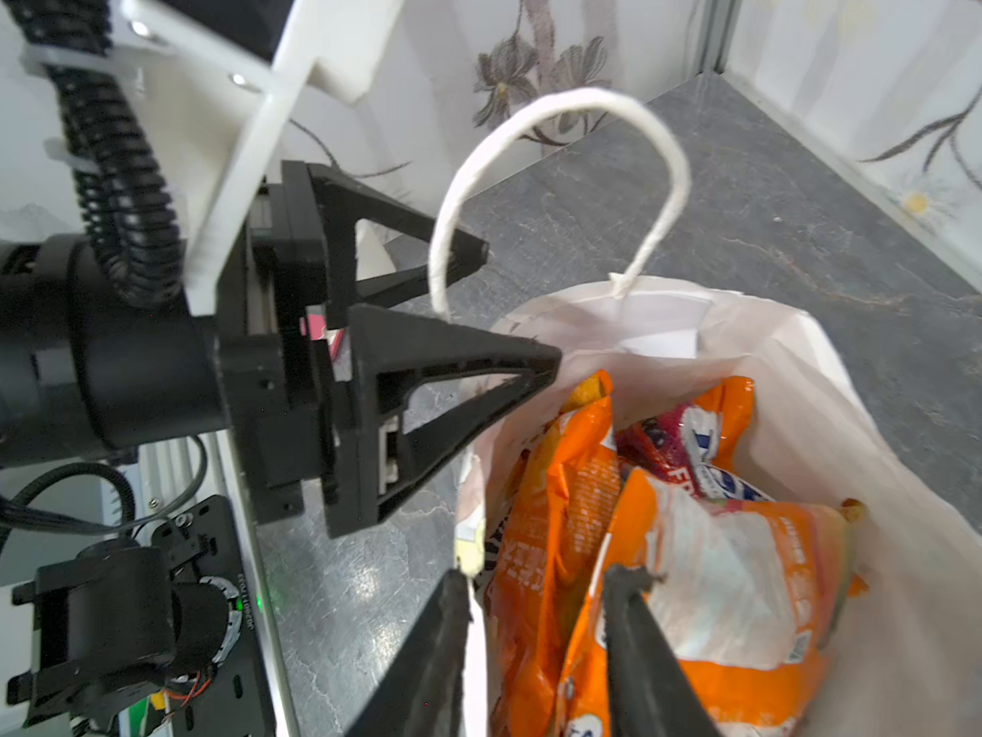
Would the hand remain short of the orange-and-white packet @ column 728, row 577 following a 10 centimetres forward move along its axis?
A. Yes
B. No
B
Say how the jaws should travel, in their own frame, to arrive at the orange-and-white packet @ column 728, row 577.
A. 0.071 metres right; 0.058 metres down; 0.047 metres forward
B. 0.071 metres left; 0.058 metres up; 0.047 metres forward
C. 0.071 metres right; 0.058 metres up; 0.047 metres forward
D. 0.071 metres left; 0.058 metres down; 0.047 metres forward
A
